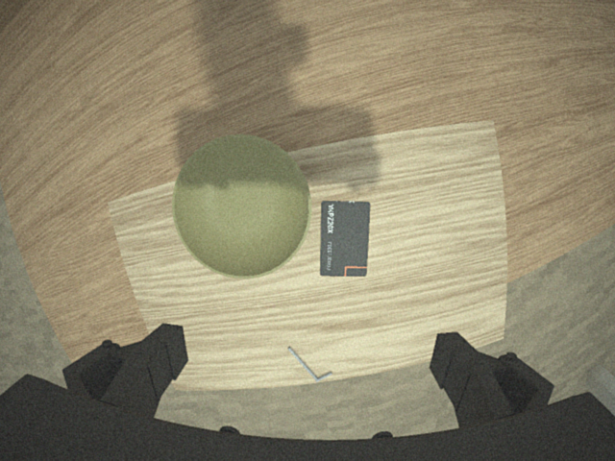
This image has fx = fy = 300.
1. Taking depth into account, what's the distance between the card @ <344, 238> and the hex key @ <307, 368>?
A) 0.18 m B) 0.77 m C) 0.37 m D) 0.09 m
A
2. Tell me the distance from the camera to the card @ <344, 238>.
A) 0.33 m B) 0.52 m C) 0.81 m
A
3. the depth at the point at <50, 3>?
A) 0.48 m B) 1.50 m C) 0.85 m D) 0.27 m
D
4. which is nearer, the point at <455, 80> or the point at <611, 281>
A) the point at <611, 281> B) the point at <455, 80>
B
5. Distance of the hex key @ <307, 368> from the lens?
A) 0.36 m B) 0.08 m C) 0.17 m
A
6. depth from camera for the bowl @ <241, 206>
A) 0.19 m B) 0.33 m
B
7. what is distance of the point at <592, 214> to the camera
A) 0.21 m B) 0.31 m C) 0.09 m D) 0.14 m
B
